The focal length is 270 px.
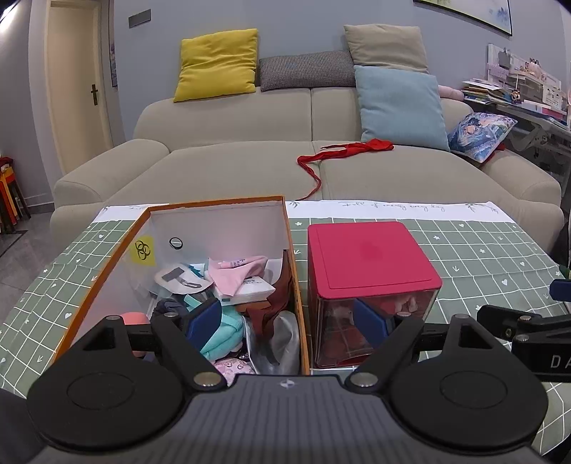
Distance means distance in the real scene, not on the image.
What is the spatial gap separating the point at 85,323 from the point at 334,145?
961 mm

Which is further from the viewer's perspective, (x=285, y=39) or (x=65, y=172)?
(x=65, y=172)

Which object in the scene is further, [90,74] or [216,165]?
[90,74]

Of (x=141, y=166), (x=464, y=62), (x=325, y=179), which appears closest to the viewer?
(x=325, y=179)

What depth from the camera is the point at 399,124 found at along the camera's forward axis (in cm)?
99.6

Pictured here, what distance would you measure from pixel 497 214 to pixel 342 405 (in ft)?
2.45

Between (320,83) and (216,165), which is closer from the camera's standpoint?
(216,165)

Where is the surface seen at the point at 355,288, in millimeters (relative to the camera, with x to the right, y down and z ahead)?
(57, 41, 211)

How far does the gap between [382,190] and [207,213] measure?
48.5 centimetres

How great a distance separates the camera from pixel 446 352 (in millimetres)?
63

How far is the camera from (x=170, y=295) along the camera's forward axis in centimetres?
33.0

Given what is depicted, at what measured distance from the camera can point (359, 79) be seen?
1.05 m

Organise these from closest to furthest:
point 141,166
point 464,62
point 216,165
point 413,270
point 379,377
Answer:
point 379,377 → point 413,270 → point 216,165 → point 141,166 → point 464,62

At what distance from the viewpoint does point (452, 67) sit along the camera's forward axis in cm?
108.8

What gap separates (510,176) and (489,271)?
69.2cm

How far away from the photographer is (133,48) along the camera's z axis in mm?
1114

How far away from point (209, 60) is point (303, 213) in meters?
1.09

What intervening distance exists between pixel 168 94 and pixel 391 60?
1235 mm

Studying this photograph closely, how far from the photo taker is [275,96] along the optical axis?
114.9 cm

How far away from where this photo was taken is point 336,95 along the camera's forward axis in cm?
112.6

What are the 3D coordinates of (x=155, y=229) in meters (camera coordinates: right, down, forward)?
(-0.203, -0.013, 0.380)

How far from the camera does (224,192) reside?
0.69 metres

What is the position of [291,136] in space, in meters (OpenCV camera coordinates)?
(0.026, -0.472, 1.181)
